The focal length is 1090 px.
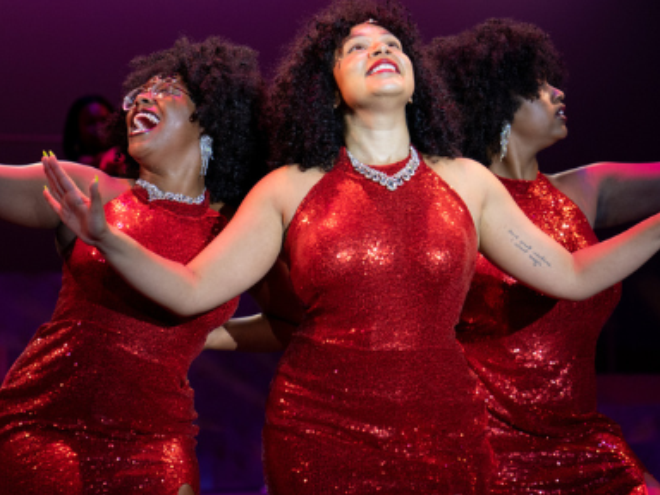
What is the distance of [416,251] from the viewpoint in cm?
236

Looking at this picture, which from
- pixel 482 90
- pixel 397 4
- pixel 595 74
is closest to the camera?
pixel 397 4

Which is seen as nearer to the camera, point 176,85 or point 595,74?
point 176,85

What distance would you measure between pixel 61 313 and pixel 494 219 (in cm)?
111

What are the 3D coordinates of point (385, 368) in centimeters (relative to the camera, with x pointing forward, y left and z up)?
(231, -12, -26)

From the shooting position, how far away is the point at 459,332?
3.06 meters

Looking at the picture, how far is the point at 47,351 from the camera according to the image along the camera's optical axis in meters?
2.71

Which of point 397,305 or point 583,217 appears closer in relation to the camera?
point 397,305

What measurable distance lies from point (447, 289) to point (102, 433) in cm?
91

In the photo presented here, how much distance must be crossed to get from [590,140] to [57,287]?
4.18 meters

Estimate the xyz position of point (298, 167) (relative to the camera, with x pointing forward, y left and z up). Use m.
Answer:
(2.57, 0.07, 0.19)

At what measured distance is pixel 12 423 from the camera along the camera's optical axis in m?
2.65

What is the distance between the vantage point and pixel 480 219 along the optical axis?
8.47 ft

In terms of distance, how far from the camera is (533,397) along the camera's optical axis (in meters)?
2.90

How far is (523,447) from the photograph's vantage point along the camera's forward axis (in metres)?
2.85

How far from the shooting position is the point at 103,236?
220 centimetres

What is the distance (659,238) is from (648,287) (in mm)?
4219

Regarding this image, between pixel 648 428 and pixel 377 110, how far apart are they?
12.2 feet

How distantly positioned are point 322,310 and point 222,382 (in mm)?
3294

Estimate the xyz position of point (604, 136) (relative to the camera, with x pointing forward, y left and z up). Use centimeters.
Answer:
(828, -210, 85)

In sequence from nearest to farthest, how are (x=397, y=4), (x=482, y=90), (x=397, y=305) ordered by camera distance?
(x=397, y=305) → (x=397, y=4) → (x=482, y=90)

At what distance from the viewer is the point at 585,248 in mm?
2724

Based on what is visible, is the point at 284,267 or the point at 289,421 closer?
the point at 289,421
